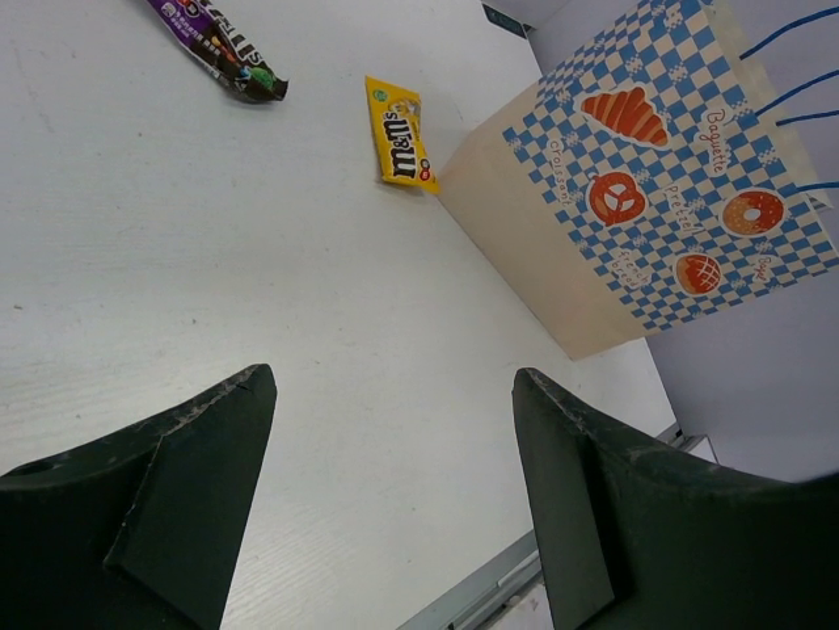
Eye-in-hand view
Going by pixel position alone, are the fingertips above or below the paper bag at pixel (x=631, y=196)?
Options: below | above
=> below
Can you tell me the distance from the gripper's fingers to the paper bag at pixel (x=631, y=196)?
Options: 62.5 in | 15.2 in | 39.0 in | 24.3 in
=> 15.2 in
